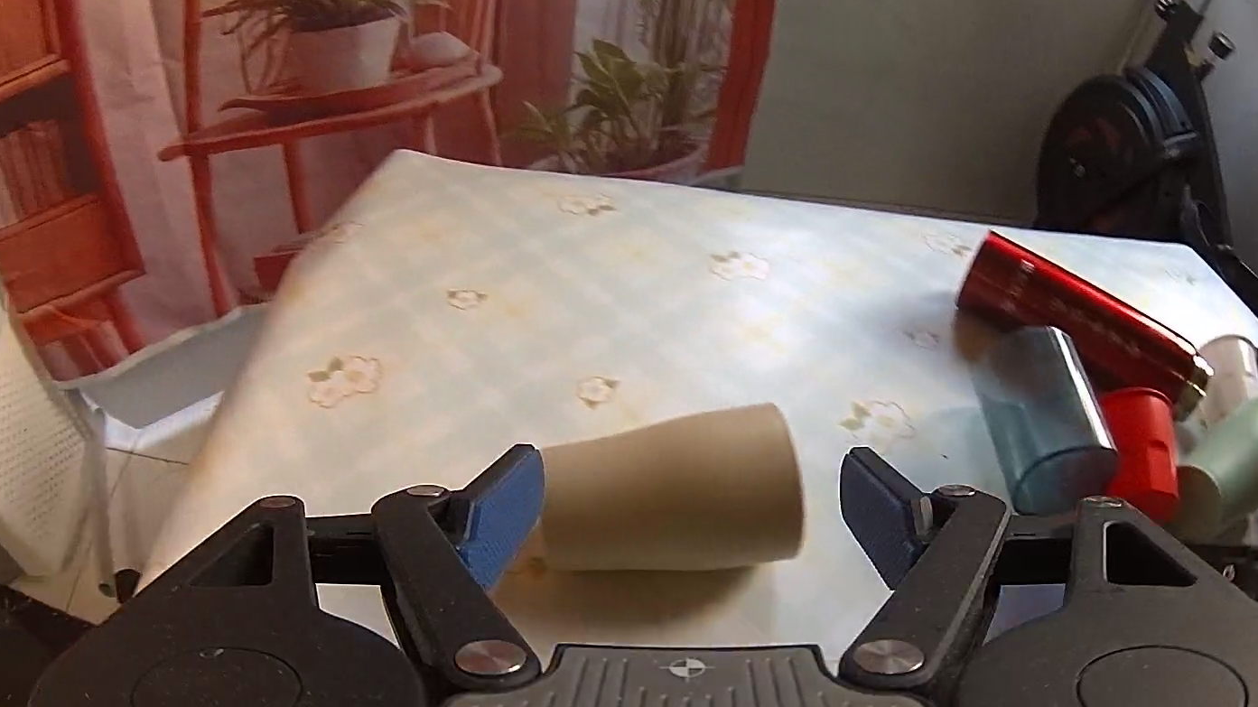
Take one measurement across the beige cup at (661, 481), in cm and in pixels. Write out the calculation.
Physical span ≈ 6.2 cm
Endpoints: (653, 424), (674, 572)
Span in the image = sqrt((674 - 653)^2 + (572 - 424)^2) = 149 px
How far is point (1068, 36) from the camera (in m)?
1.373
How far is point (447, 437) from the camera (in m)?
0.327
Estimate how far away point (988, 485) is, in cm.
34.7
